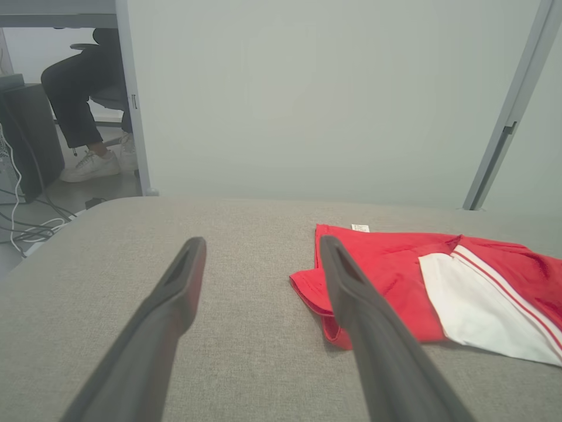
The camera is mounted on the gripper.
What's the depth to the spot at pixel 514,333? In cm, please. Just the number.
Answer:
27.7
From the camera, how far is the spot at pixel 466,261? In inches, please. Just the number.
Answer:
13.5
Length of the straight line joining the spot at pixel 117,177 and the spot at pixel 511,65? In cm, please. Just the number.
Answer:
183.9
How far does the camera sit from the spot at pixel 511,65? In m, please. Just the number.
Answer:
0.745
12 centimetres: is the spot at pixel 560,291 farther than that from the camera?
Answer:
Yes.
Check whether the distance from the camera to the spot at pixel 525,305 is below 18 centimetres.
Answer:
No.
